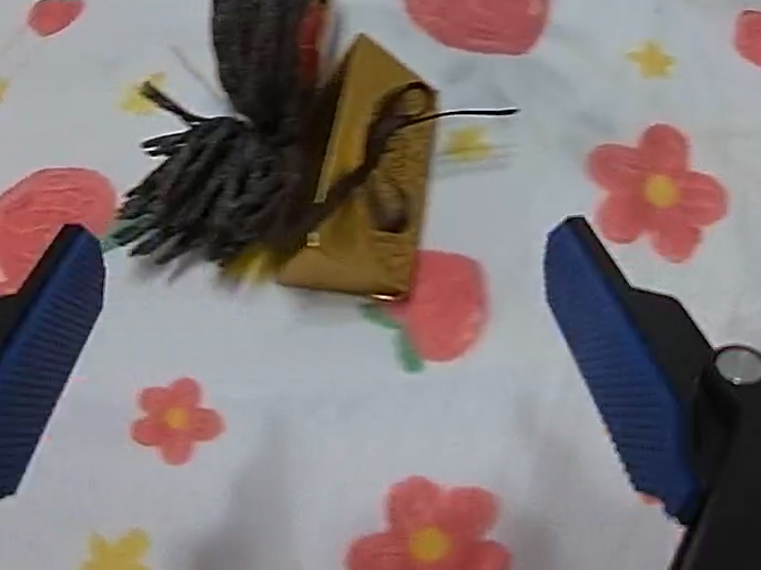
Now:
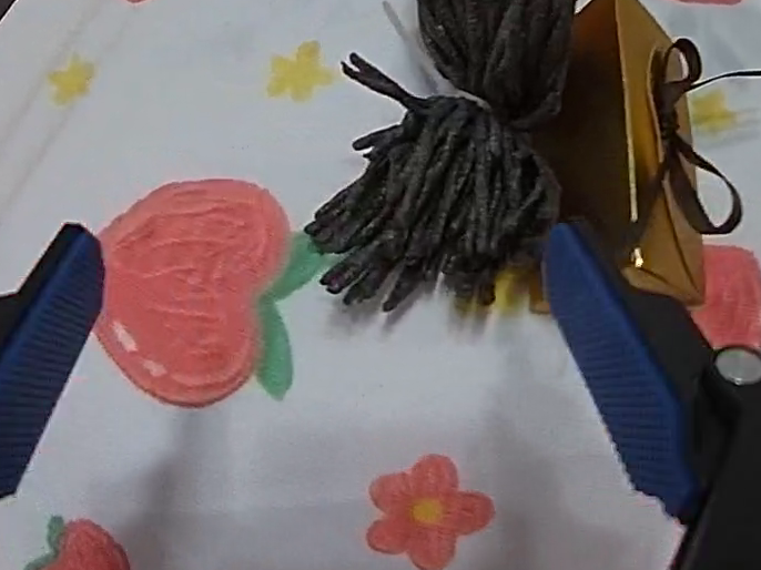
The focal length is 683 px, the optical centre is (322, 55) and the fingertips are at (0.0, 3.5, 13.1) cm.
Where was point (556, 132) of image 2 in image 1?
[303, 148]
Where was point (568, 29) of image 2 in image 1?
[298, 71]
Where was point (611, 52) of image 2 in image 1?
[338, 91]
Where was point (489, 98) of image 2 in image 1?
[252, 119]
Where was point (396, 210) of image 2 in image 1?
[162, 193]
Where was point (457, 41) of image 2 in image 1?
[236, 77]
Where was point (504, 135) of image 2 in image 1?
[259, 147]
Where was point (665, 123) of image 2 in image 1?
[371, 147]
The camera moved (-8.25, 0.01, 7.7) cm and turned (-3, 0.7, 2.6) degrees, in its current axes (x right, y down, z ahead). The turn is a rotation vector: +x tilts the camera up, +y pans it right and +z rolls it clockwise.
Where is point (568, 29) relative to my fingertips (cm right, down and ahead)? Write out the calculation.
Same point in image 1: (298, 71)
Lens distortion: small
Corrected for the turn = (298, 71) rotated by (3, -0.7, -2.6) degrees = (290, 37)
Shift in x = 290 − 568 = -278 px
Pixels from centre = 290 − 322 = -32 px
Depth = (focal length × move right − pixels from centre × move ahead) ÷ shift = (683 × (-8.25) − (-32) × 7.7) ÷ (-278) = (-5634.75 − (-246.4)) ÷ (-278) = -5388.35 ÷ (-278) = 19.4 cm
Right of the camera ≈ 7.3 cm
Down from the camera ≈ -0.8 cm
Offset = (right, down, depth) − fingertips = (7.3, -0.8, 19.4) − (0.0, 3.5, 13.1) = (7.3, -4.3, 6.3) cm
Between the fingers? no
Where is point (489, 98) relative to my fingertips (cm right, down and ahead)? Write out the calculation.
Same point in image 1: (252, 119)
Lens distortion: small
Corrected for the turn = (252, 119) rotated by (3, -0.7, -2.6) degrees = (246, 86)
Shift in x = 246 − 489 = -243 px
Pixels from centre = 246 − 322 = -76 px
Depth = (focal length × move right − pixels from centre × move ahead) ÷ shift = (683 × (-8.25) − (-76) × 7.7) ÷ (-243) = (-5634.75 − (-585.2)) ÷ (-243) = -5049.55 ÷ (-243) = 20.8 cm
Right of the camera = (x − centre x) × depth ÷ focal length = (489 − 322) × 20.8 ÷ 683 = 5.1 cm
Down from the camera = (y − centre y) × depth ÷ focal length = (98 − 55) × 20.8 ÷ 683 = 1.3 cm
Offset = (right, down, depth) − fingertips = (5.1, 1.3, 20.8) − (0.0, 3.5, 13.1) = (5.1, -2.2, 7.7) cm
Between the fingers? no
